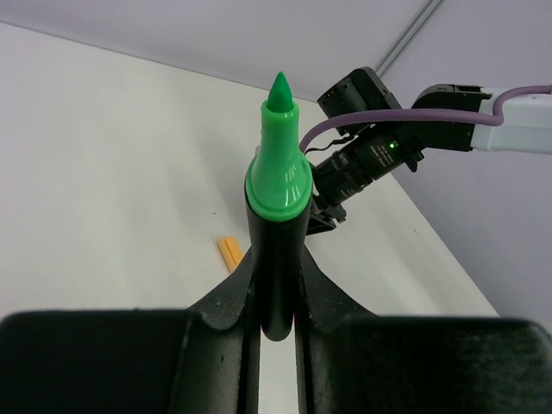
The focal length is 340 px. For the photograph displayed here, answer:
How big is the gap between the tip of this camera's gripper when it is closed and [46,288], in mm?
258

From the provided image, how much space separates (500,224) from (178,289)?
72.3cm

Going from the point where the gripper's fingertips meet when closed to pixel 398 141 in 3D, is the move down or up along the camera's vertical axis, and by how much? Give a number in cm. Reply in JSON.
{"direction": "up", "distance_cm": 9.3}

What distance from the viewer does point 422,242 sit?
725mm

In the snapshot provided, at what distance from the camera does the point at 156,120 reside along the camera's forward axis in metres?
0.521

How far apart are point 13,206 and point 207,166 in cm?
24.9

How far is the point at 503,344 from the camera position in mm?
33

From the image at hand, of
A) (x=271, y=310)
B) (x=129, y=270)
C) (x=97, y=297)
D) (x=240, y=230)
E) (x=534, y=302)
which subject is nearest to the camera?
(x=271, y=310)

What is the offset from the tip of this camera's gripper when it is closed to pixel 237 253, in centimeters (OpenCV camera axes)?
(-5.2, 3.6, 26.7)

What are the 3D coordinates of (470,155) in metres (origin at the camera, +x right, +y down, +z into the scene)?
(0.450, -0.126, 0.796)

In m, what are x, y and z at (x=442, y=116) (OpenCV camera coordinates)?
(0.154, -0.087, 0.319)

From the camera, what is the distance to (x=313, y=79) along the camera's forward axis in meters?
0.892

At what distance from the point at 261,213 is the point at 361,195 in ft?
2.172

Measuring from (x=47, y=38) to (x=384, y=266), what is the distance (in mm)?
654

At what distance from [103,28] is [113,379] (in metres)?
0.698

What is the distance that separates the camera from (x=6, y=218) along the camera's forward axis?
314 millimetres

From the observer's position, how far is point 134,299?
33.0cm

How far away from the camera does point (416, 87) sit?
2.916 ft

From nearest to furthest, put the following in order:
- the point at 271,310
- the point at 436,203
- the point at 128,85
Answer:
the point at 271,310, the point at 128,85, the point at 436,203

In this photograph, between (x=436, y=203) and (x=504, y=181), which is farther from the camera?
(x=436, y=203)

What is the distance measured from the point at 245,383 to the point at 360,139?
352mm

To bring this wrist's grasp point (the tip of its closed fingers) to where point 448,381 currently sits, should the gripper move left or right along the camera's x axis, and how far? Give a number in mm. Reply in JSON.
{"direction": "right", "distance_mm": 17}

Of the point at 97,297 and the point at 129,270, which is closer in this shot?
the point at 97,297

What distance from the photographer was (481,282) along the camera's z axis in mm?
785

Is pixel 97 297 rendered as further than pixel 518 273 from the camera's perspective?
No

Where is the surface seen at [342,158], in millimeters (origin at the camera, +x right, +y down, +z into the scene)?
(73, -59, 397)

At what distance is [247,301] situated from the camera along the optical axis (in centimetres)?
8.8
